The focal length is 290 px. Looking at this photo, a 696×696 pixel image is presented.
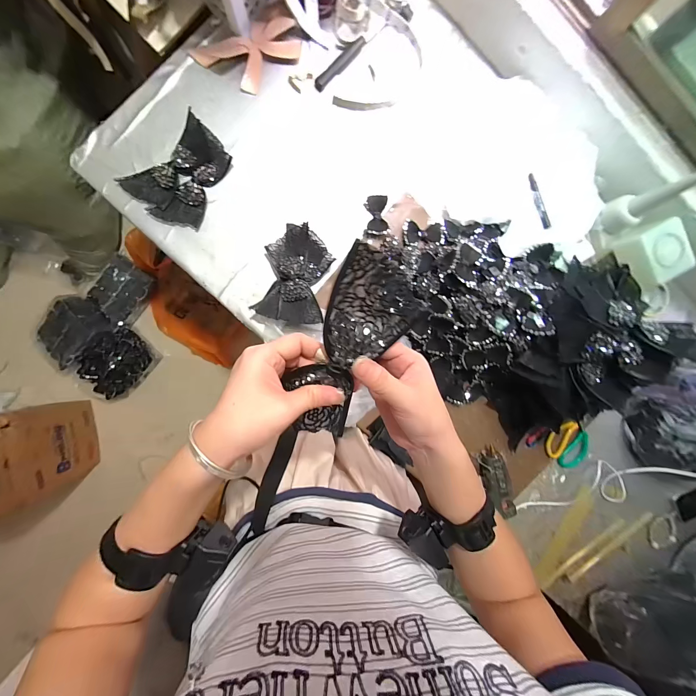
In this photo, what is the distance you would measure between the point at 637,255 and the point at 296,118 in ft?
2.530

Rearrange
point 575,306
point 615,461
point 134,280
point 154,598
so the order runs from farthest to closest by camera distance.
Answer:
1. point 134,280
2. point 615,461
3. point 575,306
4. point 154,598

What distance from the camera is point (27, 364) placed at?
1.213 m

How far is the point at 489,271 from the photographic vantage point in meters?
0.581

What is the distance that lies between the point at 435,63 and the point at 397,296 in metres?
0.722

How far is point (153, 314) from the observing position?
4.067 feet

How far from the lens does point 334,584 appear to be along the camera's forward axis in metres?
0.263

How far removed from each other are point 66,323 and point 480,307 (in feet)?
4.726

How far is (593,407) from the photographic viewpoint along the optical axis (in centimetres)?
56.8

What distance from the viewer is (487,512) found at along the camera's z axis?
299 millimetres

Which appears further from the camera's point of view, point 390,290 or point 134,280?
point 134,280

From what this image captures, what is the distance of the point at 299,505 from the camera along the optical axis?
0.395 m

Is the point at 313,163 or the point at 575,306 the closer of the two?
the point at 575,306

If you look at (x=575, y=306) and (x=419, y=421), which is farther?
(x=575, y=306)

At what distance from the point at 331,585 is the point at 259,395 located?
18.6 cm

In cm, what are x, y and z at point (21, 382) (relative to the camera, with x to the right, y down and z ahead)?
(-138.1, 14.8, 124.3)

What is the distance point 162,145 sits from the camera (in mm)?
601

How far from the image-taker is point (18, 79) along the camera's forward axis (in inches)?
31.70

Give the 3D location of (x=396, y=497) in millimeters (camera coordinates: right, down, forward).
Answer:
(80, 244, 478)

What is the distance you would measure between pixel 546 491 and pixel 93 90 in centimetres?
179.9

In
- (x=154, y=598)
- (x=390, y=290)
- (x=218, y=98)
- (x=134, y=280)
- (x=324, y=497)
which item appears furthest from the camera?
(x=134, y=280)

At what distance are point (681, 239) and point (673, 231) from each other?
2.3 cm

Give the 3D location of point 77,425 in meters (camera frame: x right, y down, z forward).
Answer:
(-1.105, 0.316, 1.198)
